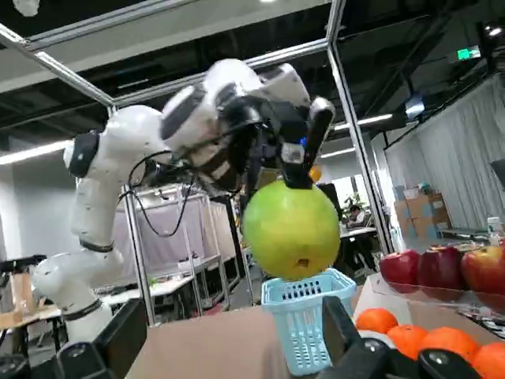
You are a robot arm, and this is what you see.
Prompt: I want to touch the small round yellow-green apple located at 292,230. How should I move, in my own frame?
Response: Head 4.2 centimetres to the right, 0.6 centimetres up and 11.7 centimetres forward.

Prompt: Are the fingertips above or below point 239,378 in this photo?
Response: In the photo, the fingertips are above point 239,378.

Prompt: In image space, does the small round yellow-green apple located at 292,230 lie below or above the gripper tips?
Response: The small round yellow-green apple located at 292,230 appears above the gripper tips in the image.

